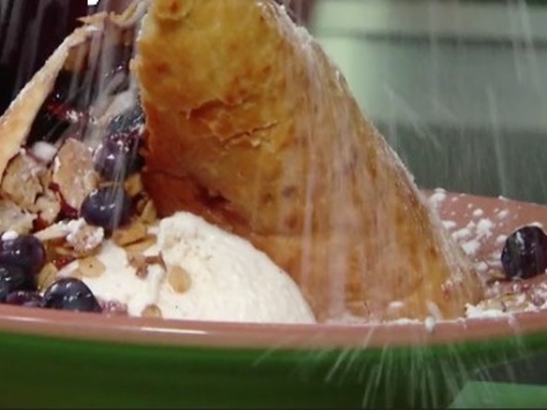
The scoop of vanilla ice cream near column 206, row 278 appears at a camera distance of 54.9 centimetres.
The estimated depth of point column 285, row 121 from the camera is 53.7 centimetres.
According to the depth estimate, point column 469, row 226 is 68.5 centimetres from the camera.
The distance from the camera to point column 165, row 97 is 53.2 centimetres.
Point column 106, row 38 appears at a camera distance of 58.3 centimetres.
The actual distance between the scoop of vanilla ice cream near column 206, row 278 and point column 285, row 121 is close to 4.6 centimetres.
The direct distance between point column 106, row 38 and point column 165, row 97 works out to 5.7 centimetres.
